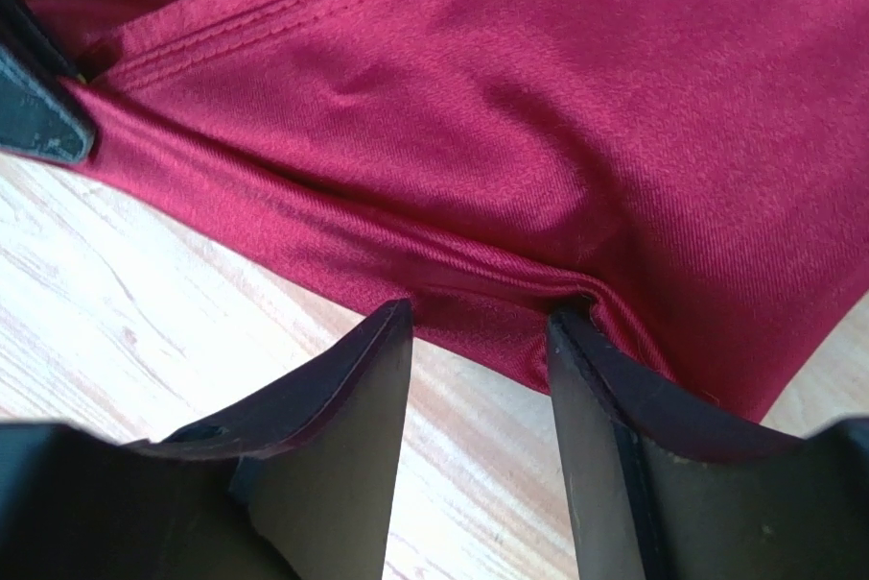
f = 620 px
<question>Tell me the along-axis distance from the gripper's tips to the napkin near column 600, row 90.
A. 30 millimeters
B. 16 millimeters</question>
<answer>A.</answer>
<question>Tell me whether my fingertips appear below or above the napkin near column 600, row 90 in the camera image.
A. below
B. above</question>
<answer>A.</answer>
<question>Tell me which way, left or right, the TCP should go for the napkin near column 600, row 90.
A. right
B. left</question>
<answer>A.</answer>
